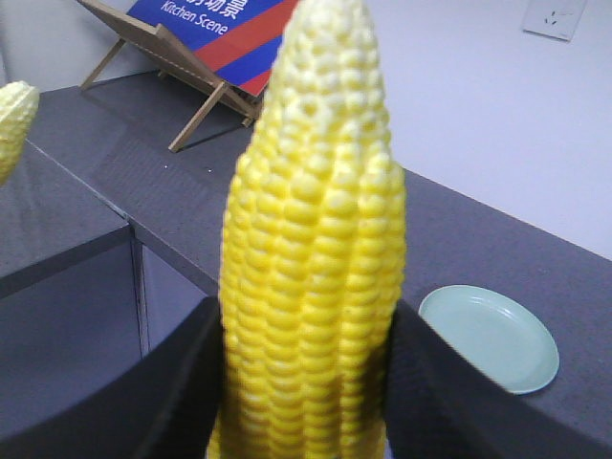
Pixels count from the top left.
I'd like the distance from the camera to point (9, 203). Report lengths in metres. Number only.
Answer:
0.863
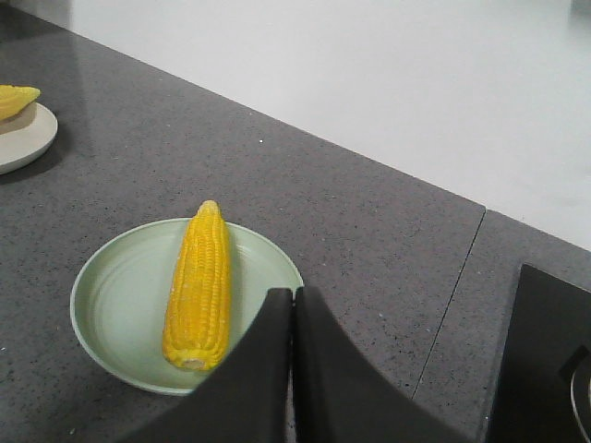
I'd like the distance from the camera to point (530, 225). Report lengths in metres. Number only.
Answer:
0.640
